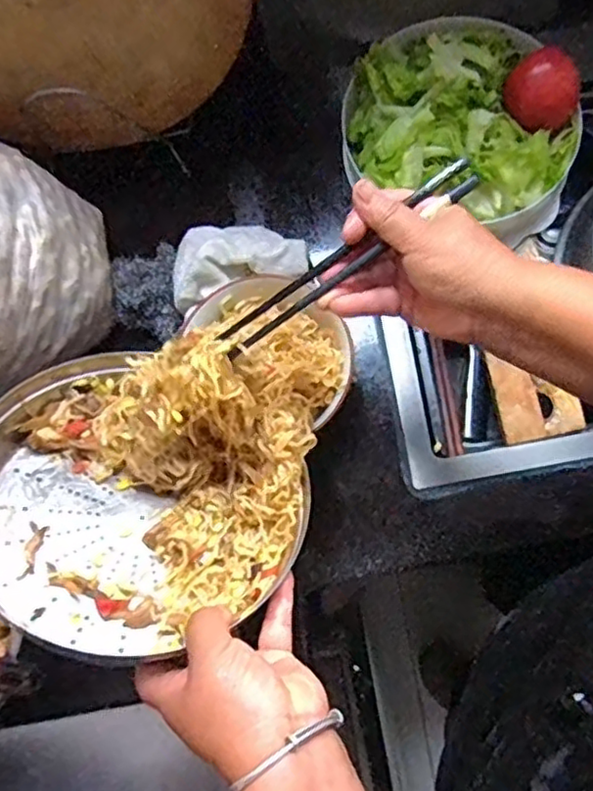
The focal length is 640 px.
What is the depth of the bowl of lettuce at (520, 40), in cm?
61.4
